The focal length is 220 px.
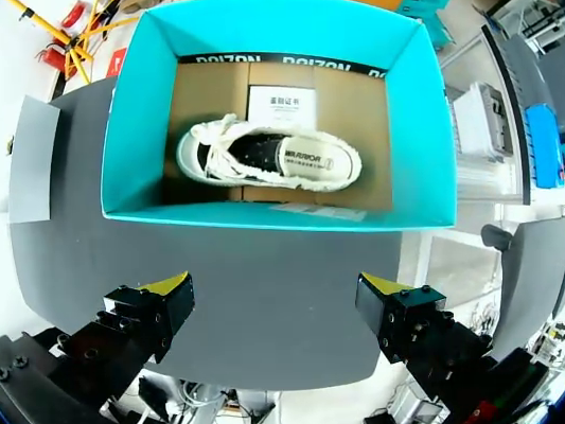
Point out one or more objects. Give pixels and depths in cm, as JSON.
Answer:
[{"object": "white printed paper card", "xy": [282, 108], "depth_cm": 33.8}]

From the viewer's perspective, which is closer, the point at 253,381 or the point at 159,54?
the point at 159,54

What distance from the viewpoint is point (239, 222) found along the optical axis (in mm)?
189

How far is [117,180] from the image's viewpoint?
20.9cm

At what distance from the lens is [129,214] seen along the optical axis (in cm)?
20.1

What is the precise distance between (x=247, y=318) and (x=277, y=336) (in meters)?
0.066

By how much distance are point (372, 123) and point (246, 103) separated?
0.216 metres

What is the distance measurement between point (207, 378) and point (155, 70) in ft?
1.949

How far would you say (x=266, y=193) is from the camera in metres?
0.343

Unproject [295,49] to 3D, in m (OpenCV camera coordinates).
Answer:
(0.022, -0.258, 0.288)

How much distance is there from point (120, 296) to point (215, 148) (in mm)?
222

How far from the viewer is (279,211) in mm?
262

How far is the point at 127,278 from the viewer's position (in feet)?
1.144

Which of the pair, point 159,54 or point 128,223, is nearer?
point 159,54

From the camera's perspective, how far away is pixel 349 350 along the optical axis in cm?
37.4

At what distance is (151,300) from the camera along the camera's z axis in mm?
73

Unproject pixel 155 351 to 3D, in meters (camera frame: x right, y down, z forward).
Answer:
(-0.049, 0.056, 0.065)

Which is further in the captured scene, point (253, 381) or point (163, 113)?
point (253, 381)
